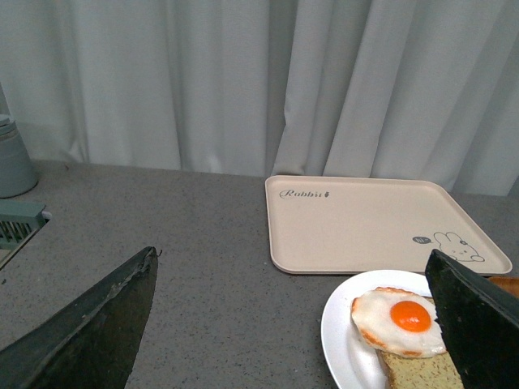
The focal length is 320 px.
If the image were rotated by four quarter turns, would the plate at [352, 361] sit on the left or right? -> right
If the gripper moved sideways into the fried egg at [393, 319], which side of the gripper, left or right, would lead into the contact, as the camera sees it? -> right
If the camera were level and pointing due north, would the plate at [352, 361] be toward the east or west? -> east
